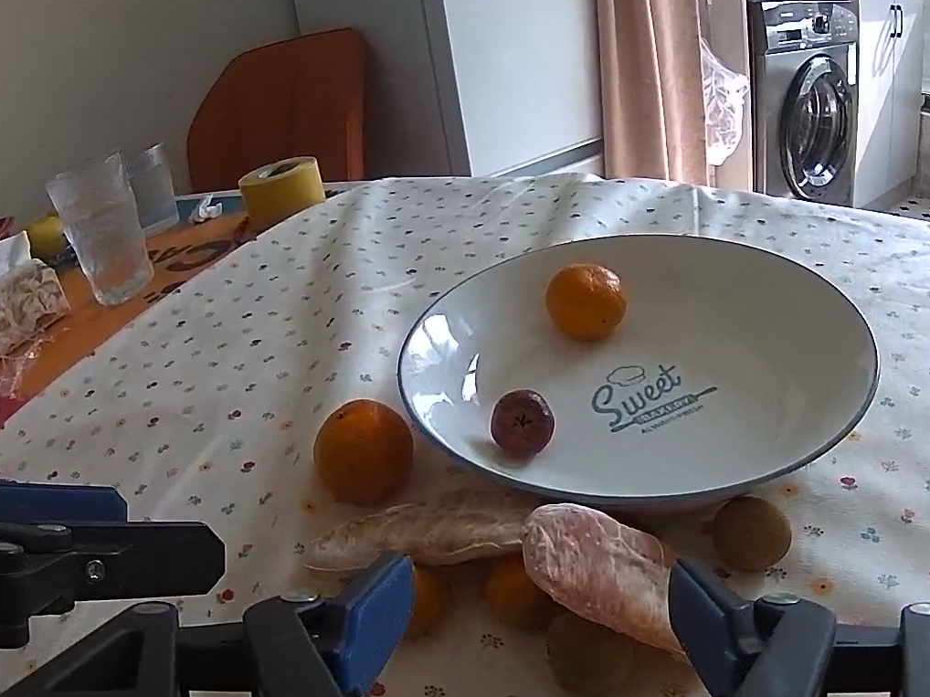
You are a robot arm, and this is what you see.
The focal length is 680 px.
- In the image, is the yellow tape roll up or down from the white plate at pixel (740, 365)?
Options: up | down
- up
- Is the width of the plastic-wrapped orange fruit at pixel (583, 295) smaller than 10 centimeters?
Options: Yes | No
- Yes
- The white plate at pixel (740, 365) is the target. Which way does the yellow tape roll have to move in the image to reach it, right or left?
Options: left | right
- right
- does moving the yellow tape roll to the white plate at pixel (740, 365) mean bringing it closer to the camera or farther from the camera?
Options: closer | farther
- closer
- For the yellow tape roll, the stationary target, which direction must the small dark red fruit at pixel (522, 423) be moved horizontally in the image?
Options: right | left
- left
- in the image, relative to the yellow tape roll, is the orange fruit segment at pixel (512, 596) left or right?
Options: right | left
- right
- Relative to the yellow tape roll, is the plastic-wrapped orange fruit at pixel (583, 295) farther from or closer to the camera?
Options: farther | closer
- closer
